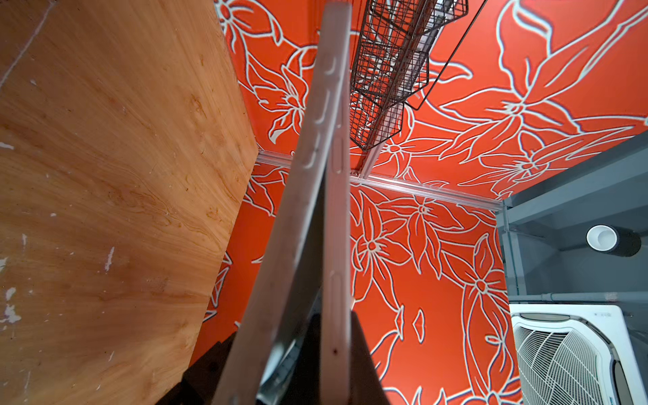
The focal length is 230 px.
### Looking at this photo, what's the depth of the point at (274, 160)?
0.862 metres

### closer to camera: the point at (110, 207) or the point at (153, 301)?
The point at (110, 207)

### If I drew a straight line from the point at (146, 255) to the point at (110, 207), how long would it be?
0.107 metres

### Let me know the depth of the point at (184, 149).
0.397 metres

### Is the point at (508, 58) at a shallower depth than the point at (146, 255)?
Nope

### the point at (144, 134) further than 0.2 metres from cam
Yep

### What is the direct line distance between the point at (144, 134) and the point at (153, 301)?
0.262 metres

